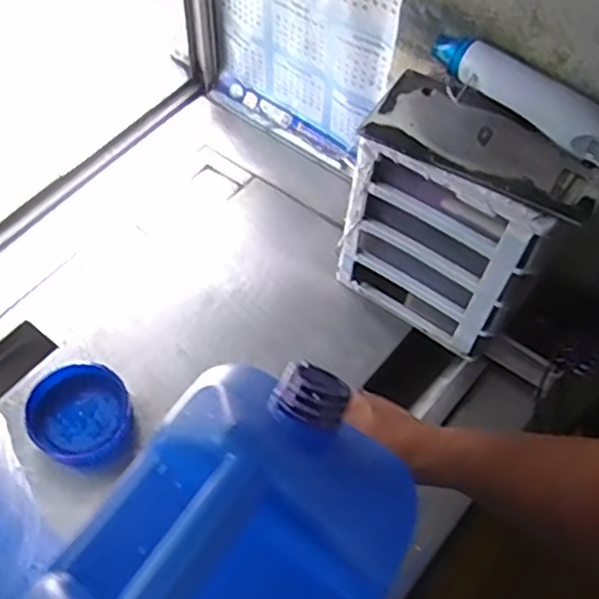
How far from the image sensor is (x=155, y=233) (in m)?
0.943

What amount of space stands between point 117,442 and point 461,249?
1.449ft

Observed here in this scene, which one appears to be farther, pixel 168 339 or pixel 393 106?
pixel 168 339

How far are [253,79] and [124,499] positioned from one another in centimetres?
78.8

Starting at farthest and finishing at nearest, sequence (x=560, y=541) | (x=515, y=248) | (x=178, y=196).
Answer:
(x=178, y=196), (x=515, y=248), (x=560, y=541)

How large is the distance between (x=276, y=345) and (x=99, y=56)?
24.58 inches

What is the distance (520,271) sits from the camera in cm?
68.7

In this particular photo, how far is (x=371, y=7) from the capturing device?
31.84 inches

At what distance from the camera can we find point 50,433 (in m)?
0.755

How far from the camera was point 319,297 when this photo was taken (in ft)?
2.891

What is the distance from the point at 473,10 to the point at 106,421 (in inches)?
23.36

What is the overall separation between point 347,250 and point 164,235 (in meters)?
0.273

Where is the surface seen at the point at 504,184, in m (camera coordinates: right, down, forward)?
(0.195, -0.108, 0.660)

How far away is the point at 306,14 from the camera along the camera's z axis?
882 mm

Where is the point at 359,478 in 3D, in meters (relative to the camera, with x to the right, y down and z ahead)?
(0.032, 0.097, 0.358)

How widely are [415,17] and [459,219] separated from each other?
224mm

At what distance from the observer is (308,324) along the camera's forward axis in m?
0.852

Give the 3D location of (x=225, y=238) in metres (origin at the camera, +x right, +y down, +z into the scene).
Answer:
(-0.103, -0.083, 0.937)

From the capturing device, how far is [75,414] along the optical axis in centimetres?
77.0

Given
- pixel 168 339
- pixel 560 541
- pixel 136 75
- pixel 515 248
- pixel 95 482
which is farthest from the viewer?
pixel 136 75

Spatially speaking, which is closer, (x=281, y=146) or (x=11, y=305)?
(x=11, y=305)

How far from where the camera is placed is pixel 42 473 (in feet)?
2.418
